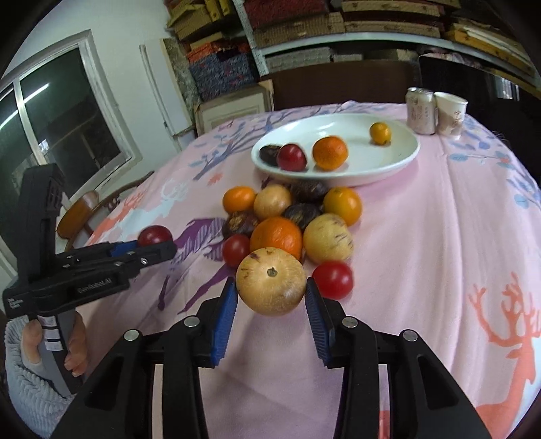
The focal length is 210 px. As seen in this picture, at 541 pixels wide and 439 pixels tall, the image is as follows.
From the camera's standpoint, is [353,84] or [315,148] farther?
[353,84]

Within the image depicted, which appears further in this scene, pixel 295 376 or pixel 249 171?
pixel 249 171

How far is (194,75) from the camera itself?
4.027 feet

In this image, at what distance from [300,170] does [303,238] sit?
0.132 meters

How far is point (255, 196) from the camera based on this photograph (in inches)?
9.29

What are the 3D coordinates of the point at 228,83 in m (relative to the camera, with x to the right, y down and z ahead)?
(-0.319, -1.072, 1.217)

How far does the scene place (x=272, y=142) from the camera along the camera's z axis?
34.9 centimetres

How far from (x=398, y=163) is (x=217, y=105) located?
1422 millimetres

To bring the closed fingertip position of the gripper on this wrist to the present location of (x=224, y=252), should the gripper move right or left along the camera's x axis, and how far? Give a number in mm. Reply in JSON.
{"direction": "left", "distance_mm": 45}

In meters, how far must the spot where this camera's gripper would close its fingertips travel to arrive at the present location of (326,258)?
0.049

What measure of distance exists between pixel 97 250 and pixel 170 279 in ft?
0.295

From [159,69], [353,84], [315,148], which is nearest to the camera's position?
[315,148]

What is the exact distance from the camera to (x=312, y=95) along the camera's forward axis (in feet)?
3.285

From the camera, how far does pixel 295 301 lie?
110mm

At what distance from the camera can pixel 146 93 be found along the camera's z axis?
1.013 metres

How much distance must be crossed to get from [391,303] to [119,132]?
1576mm

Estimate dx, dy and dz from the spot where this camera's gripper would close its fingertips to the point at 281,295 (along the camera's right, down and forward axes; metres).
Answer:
(0.004, -0.002, -0.022)

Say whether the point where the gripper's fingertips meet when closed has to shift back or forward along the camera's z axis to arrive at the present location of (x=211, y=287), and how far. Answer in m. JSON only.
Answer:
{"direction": "forward", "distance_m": 0.057}

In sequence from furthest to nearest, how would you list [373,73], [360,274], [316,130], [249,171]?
[373,73] > [316,130] > [249,171] > [360,274]

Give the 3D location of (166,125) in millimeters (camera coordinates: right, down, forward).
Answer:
(-769, -769, 1238)

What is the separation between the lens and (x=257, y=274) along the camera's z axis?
11.1 centimetres

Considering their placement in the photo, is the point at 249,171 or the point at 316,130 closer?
the point at 249,171

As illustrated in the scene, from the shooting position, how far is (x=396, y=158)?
246 mm

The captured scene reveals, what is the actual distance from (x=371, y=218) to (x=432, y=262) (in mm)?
79

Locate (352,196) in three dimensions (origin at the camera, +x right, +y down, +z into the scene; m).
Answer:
(0.072, -0.031, 0.176)

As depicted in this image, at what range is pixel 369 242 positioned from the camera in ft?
0.573

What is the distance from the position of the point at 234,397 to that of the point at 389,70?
1.287 m
